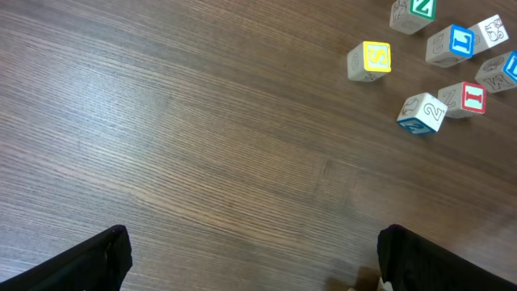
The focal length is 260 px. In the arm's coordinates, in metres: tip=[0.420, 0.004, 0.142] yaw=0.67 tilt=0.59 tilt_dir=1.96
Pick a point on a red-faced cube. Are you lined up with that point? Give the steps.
Red-faced cube: at (464, 96)
Where the gripper would land: (228, 198)
Offset right in the picture ≈ 0.240 m
Offset up in the picture ≈ 0.106 m
Picture right, in the arm's axes = (cos(yaw), sin(yaw)) = (cos(0.67), sin(0.67)) = (0.784, 0.621)
Picture up, in the arm's axes = (-sin(yaw), cos(yaw)) = (-0.621, 0.784)
Move = offset right × picture right + offset up × picture up = 0.240 × (0.784, 0.621) + 0.106 × (-0.621, 0.784) = (0.122, 0.232) m
Goal = tip + move = (0.420, 0.004) + (0.122, 0.232) = (0.542, 0.236) m
Distance to move = √(0.122² + 0.232²) = 0.262 m
Lined up (within 0.02 m)? 0.262 ≥ 0.02, so no
